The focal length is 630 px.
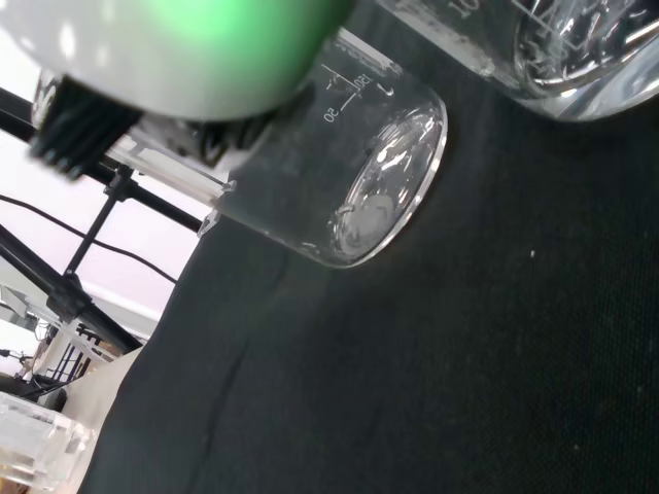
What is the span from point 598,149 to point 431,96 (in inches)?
3.09

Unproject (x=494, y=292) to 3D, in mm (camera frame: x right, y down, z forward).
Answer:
(31, 8, 120)

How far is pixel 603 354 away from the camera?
0.299ft

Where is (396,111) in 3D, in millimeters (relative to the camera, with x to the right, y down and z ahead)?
(20, -42, 193)

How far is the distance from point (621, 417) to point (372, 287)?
0.295ft

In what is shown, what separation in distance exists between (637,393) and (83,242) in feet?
1.986

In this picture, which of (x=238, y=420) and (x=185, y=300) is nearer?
(x=238, y=420)

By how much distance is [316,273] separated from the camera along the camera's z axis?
0.213 meters

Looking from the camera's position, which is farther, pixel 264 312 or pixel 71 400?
pixel 71 400

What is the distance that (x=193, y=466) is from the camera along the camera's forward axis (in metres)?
0.231

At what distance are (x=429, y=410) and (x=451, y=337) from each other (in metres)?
0.015

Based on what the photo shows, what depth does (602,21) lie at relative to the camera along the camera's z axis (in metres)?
0.100

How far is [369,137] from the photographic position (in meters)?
0.199

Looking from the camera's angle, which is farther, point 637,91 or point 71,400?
point 71,400

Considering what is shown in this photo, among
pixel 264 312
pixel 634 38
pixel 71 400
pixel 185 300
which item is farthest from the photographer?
pixel 71 400

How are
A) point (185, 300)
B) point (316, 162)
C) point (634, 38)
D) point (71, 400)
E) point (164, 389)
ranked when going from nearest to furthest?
point (634, 38) < point (316, 162) < point (164, 389) < point (185, 300) < point (71, 400)

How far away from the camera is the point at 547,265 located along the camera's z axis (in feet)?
0.364

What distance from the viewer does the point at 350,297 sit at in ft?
0.585

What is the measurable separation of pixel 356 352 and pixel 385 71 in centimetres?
8.2

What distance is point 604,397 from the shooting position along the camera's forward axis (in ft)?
0.287

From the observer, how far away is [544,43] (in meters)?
0.107

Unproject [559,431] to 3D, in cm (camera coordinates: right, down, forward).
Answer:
(3.3, 2.6, 9.2)
